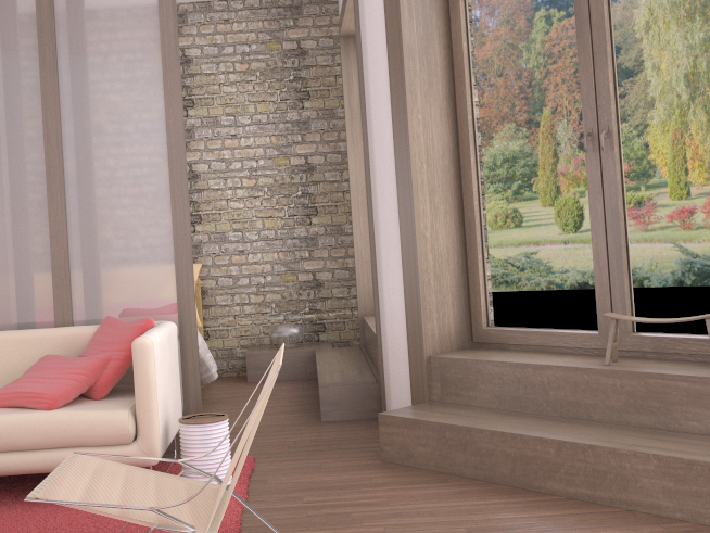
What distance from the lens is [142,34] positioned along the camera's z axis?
5.33 metres

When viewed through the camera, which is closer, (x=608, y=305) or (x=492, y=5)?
(x=608, y=305)

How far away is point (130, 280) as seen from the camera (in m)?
5.38

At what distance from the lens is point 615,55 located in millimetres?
4696

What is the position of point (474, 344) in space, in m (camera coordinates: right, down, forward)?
(0.66, 0.43, 5.47)

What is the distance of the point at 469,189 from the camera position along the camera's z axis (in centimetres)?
538

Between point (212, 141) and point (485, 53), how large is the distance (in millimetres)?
3510

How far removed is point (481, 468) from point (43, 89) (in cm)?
312

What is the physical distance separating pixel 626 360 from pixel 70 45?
3412 millimetres

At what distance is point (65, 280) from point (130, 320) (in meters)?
0.43

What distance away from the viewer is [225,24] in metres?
8.15

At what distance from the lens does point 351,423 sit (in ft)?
19.5

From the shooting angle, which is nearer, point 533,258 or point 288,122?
point 533,258

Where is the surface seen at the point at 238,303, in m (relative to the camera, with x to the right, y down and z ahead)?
(-1.00, 0.32, 8.24)

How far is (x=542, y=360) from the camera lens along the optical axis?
482 centimetres

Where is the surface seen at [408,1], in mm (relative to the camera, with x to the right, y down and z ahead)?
(292, -1439, 5191)

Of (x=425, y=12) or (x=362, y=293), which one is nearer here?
(x=425, y=12)

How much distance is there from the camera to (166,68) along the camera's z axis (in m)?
5.34

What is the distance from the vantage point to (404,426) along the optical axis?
4841 millimetres

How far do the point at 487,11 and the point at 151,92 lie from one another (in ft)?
6.30

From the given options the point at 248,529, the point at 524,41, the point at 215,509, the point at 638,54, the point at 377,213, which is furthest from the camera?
the point at 377,213

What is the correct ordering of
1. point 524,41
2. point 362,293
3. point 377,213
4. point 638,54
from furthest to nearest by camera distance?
point 362,293 > point 377,213 > point 524,41 > point 638,54

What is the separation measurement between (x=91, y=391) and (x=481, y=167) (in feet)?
7.83
